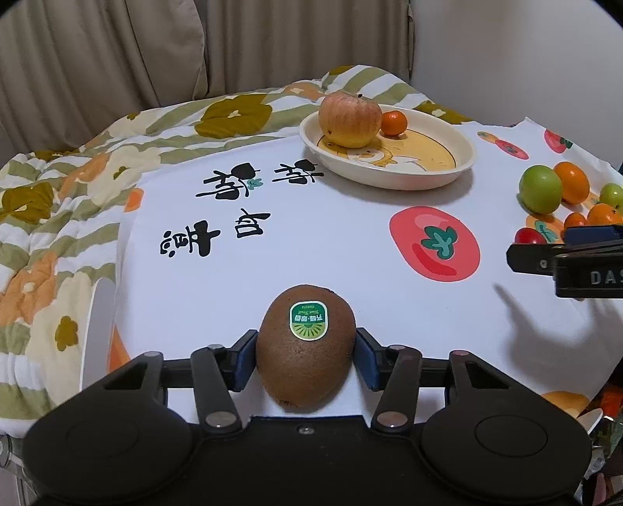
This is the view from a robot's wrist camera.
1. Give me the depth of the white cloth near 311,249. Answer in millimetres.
about 214 millimetres
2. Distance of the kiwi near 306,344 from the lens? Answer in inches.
about 4.8 inches
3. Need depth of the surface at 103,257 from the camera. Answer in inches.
about 19.7 inches
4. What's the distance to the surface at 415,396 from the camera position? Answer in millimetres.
about 70 millimetres
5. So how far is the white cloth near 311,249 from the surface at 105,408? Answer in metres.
about 0.176 metres
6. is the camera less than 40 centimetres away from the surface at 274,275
yes
